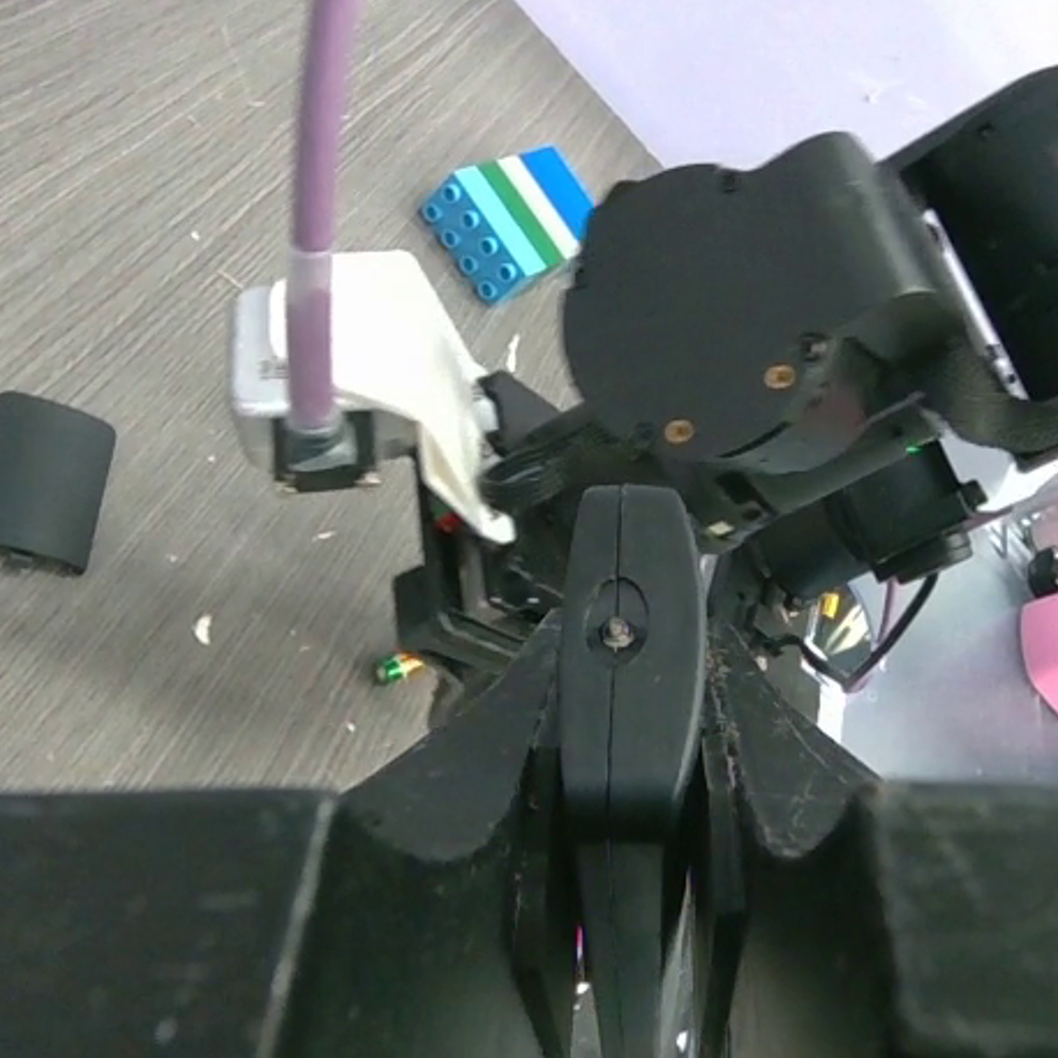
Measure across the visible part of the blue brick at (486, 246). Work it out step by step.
True size: about 6.5 cm
Edge pixels: (444, 186), (519, 291)
Apparent size = sqrt((519 - 444)^2 + (291 - 186)^2) = 129 px
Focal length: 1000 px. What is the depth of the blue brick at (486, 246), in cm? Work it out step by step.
Distance = focal length * true size / apparent size = 1000 * 6.5 / 129 = 50.4 cm
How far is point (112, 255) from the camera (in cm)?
37.7
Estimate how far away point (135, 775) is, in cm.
30.7
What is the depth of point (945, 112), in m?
0.701
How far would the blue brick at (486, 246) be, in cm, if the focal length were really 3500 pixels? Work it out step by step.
Distance = focal length * true size / apparent size = 3500 * 6.5 / 129 = 176.4 cm
